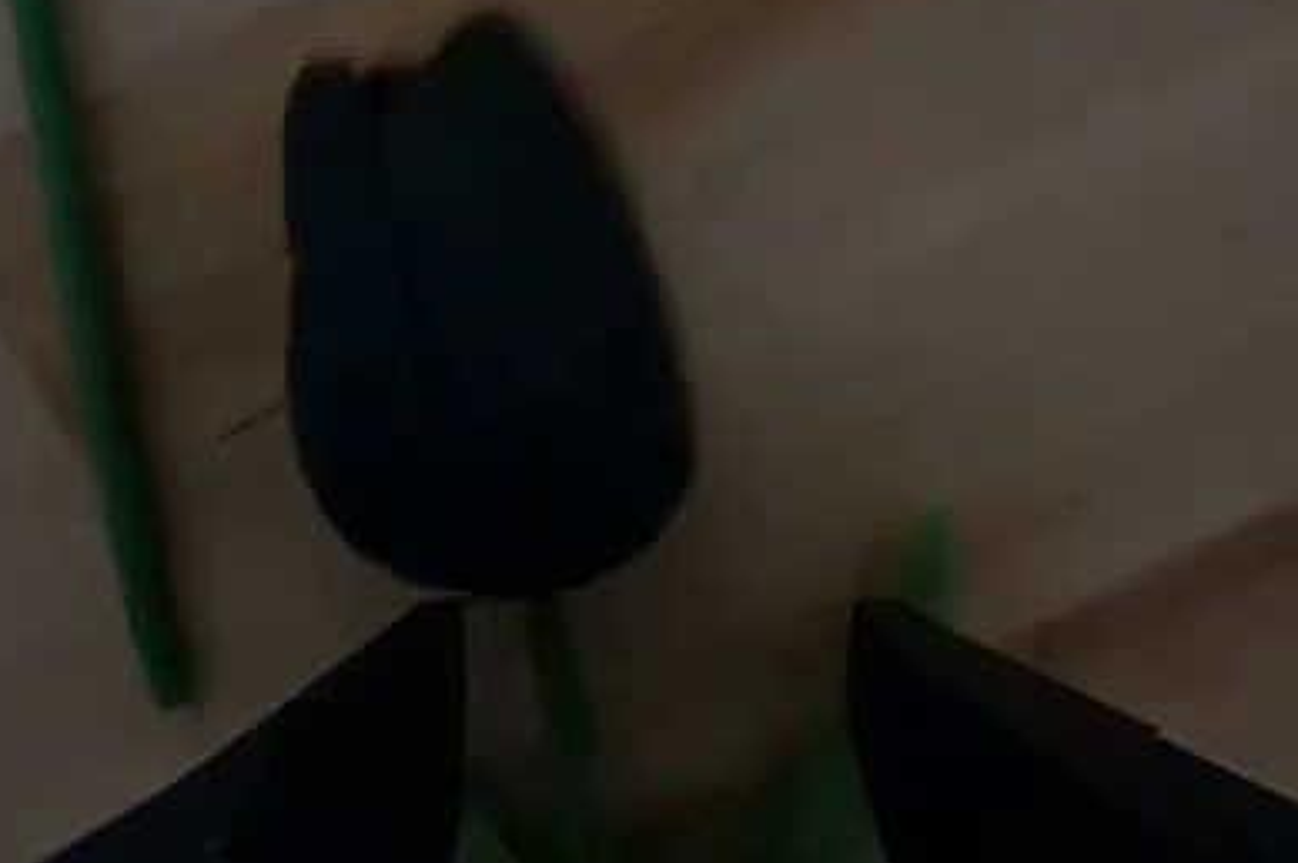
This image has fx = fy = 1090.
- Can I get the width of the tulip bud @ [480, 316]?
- around 3.6 centimetres
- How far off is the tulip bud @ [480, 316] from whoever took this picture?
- around 9.9 centimetres
